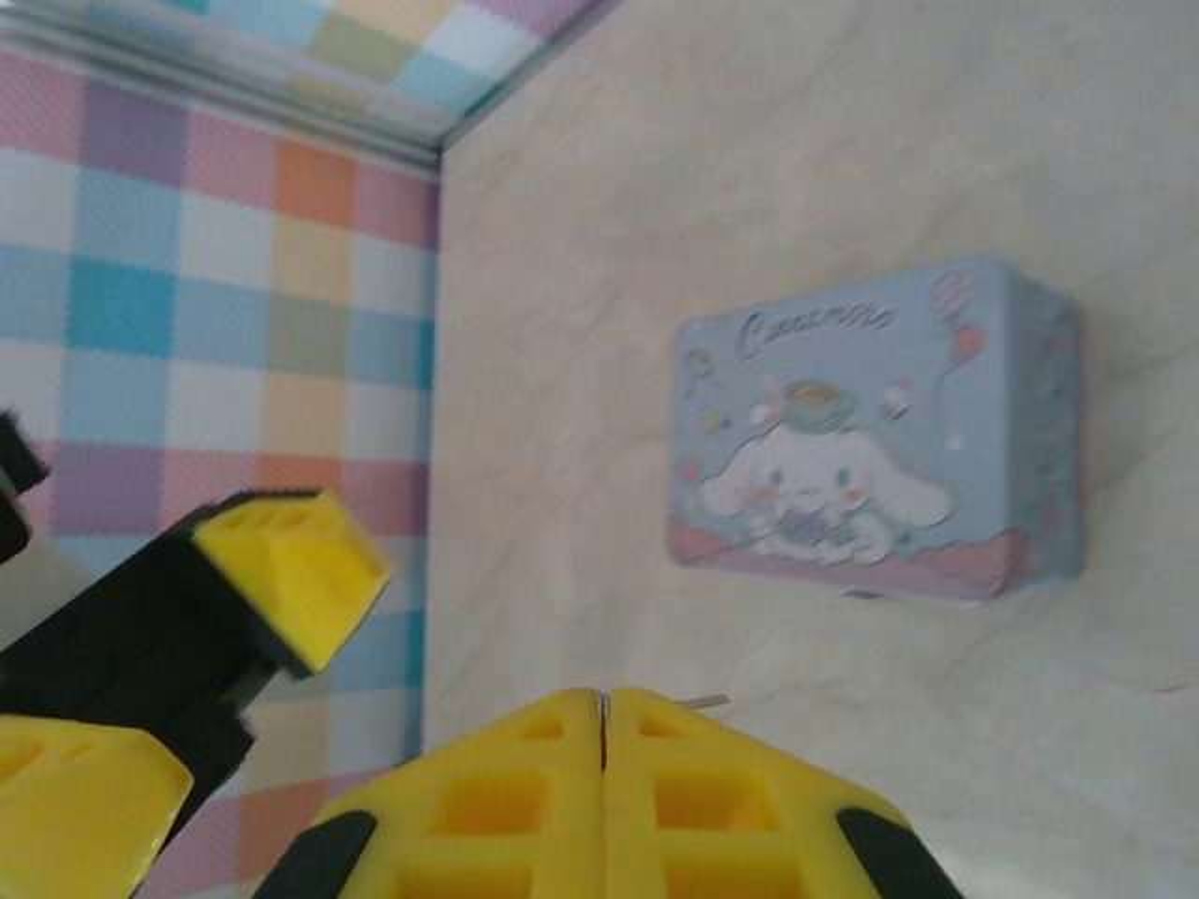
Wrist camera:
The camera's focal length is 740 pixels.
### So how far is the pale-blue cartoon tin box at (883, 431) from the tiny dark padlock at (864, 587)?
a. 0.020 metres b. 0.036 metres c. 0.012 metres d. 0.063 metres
d. 0.063 metres

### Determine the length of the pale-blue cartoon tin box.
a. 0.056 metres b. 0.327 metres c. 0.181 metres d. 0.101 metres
c. 0.181 metres

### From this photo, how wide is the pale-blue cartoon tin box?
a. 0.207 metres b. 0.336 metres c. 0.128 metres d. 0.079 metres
c. 0.128 metres

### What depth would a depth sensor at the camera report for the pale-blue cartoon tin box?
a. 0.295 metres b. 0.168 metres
a. 0.295 metres

